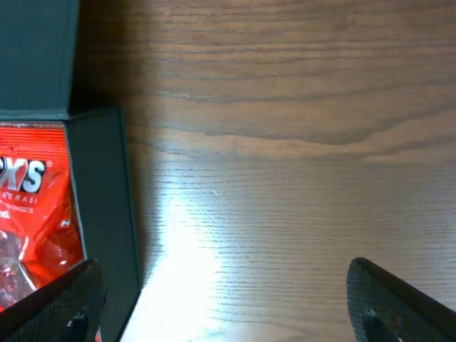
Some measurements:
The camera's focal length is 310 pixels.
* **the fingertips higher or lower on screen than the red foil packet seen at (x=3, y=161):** lower
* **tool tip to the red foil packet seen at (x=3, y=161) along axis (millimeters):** 115
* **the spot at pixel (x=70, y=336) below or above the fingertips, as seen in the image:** below
